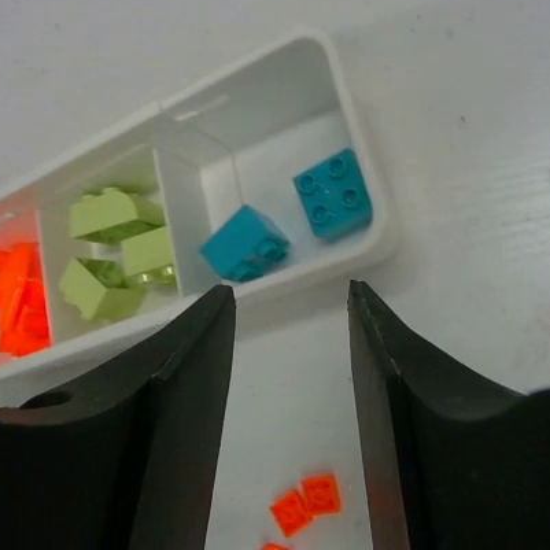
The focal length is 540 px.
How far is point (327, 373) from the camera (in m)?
0.259
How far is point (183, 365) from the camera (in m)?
0.090
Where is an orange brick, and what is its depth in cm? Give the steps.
Position in the image: (321, 488)
Edges: (317, 476), (324, 513)
Apparent span = √((324 - 317)² + (513 - 476)²) = 38 px
Real span ≈ 1.6 cm
Distance = focal length × real span / apparent span = 540 × 1.6 / 38 = 22.7 cm
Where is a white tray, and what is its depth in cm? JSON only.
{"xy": [222, 146], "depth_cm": 28.7}
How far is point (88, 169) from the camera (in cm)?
27.8
